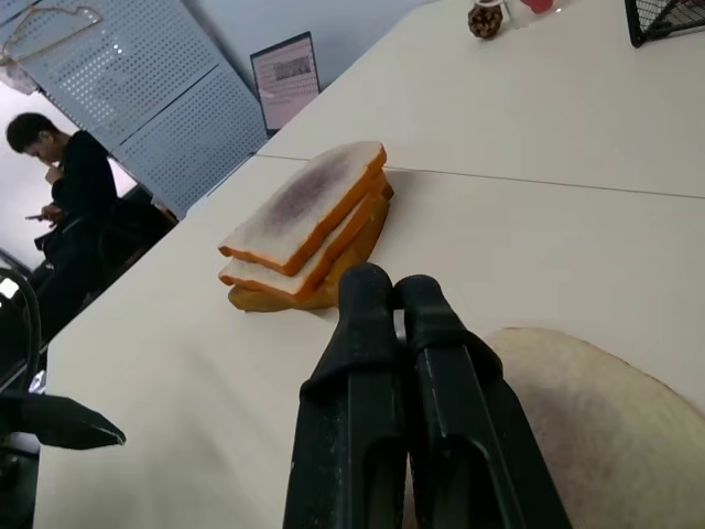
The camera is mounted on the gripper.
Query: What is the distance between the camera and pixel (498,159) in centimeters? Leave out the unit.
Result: 30.9
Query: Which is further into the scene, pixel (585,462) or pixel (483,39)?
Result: pixel (483,39)
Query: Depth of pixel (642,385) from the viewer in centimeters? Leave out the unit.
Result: 15.1
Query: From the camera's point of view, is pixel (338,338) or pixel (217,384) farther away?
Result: pixel (217,384)
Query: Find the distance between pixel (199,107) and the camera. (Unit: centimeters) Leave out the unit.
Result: 141.9
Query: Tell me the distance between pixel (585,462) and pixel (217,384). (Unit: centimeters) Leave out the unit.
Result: 23.1
